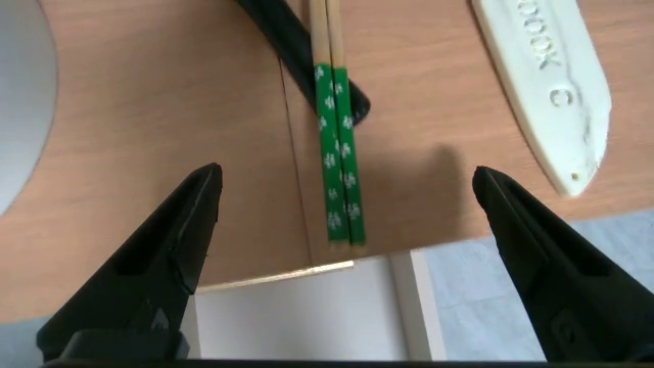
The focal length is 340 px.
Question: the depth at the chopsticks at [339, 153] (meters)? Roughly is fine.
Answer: 0.14 m.

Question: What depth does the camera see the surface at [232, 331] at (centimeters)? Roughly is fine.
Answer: 52 cm.

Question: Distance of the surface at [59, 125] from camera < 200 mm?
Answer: Yes.

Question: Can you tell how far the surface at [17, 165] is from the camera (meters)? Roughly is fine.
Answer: 0.14 m.

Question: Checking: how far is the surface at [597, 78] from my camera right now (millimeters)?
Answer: 153 mm.

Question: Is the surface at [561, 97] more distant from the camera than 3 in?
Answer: Yes.

